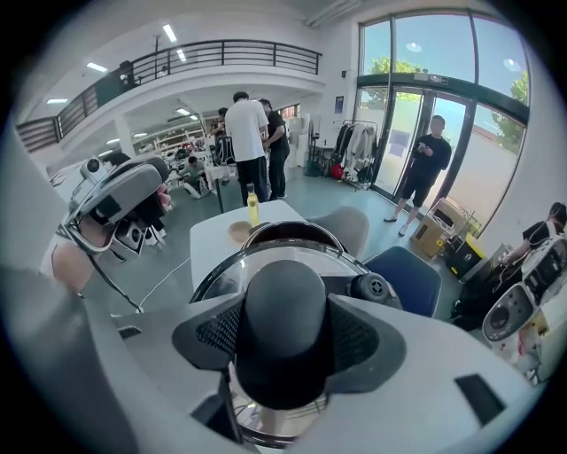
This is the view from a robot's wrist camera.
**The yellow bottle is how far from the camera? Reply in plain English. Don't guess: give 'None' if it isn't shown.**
About 0.73m.

